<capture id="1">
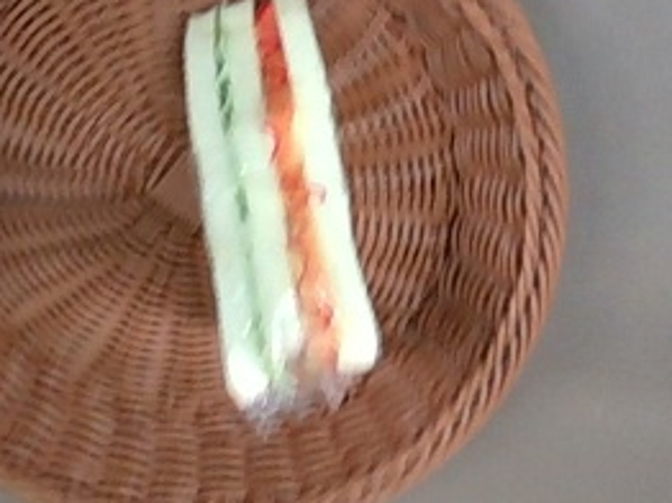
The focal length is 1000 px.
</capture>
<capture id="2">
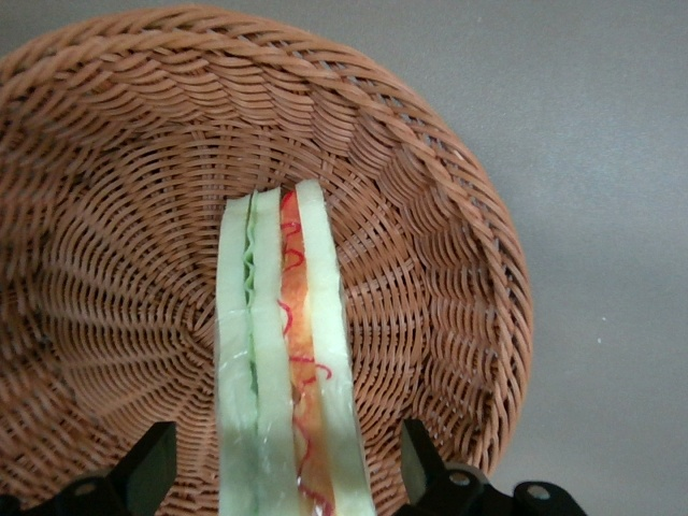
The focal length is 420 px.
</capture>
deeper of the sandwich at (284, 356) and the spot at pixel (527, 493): the sandwich at (284, 356)
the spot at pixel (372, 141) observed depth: 17.6 cm
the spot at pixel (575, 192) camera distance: 21.9 cm
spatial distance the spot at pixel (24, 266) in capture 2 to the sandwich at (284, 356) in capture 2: 16.3 cm
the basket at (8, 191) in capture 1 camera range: 41.3 cm
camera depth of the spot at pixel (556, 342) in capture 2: 24.2 cm
